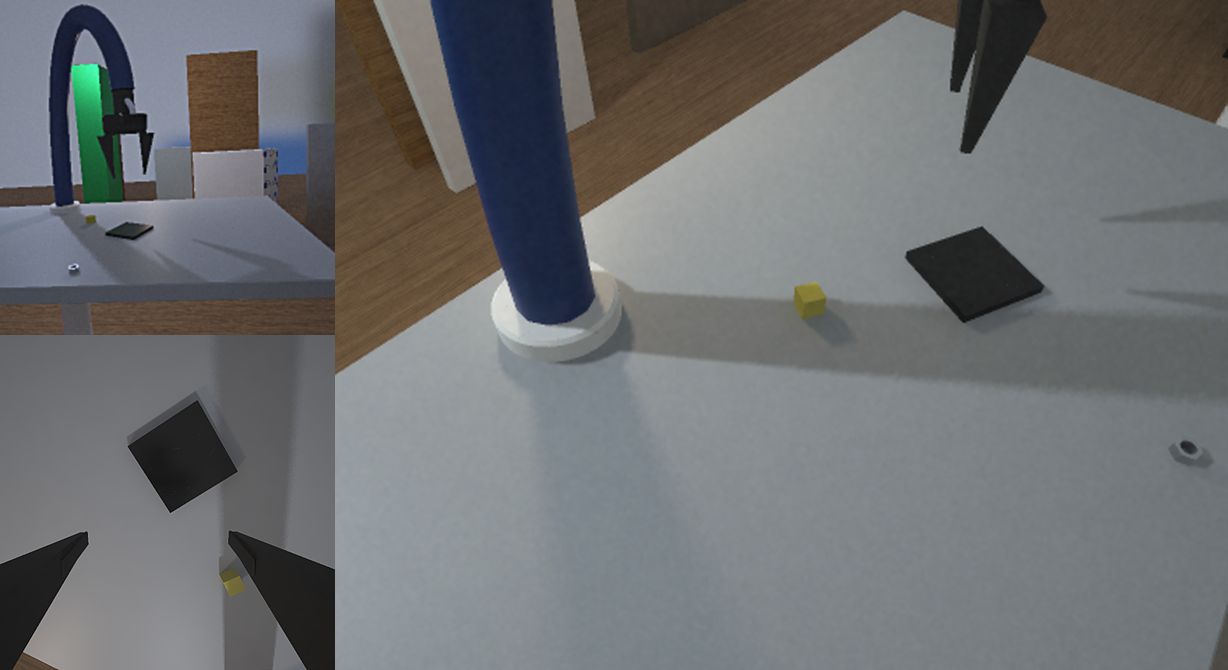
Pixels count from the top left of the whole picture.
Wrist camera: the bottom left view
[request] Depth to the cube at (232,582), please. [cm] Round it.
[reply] 25 centimeters.
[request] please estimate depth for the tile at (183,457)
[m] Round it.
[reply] 0.24 meters.
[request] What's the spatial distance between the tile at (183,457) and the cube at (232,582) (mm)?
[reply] 141 millimeters.
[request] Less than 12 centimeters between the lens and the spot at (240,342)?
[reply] No.
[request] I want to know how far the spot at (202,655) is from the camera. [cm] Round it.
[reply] 29 centimeters.
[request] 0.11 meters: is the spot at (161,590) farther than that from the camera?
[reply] Yes.
